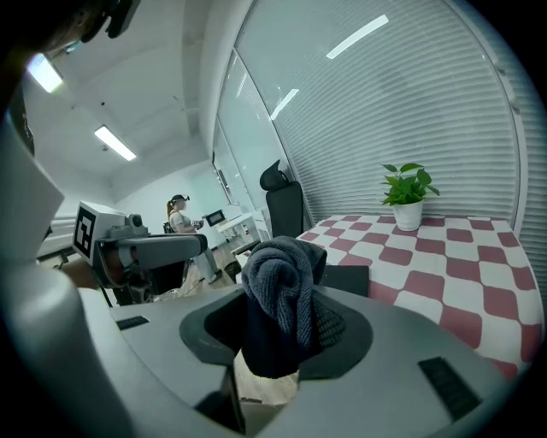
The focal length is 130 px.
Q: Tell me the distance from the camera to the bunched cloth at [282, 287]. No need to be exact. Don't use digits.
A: eight centimetres
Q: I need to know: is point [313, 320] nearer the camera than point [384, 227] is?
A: yep
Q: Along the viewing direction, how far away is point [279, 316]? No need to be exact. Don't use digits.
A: seven centimetres
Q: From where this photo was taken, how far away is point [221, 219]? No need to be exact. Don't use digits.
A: two hundred forty-six centimetres
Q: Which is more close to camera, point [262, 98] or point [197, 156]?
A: point [262, 98]
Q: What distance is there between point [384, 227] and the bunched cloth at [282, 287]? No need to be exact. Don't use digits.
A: fifty centimetres
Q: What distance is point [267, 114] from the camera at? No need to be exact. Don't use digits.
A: eighty centimetres
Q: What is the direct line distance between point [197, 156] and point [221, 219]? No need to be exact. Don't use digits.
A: two hundred twenty-two centimetres
